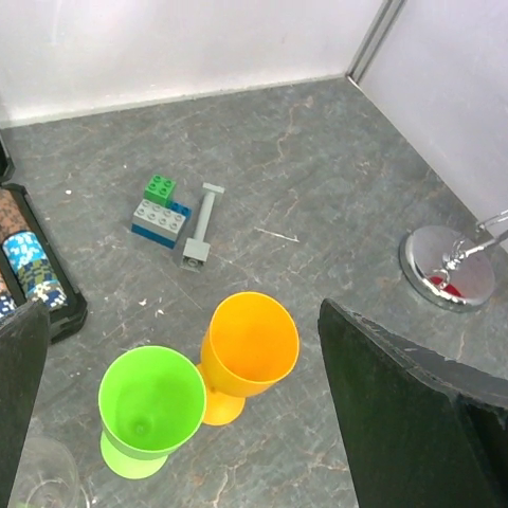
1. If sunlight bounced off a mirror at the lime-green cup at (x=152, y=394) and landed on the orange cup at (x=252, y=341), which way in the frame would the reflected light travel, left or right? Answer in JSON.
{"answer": "right"}
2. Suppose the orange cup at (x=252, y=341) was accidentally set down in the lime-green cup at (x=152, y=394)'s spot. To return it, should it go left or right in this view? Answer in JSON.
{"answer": "right"}
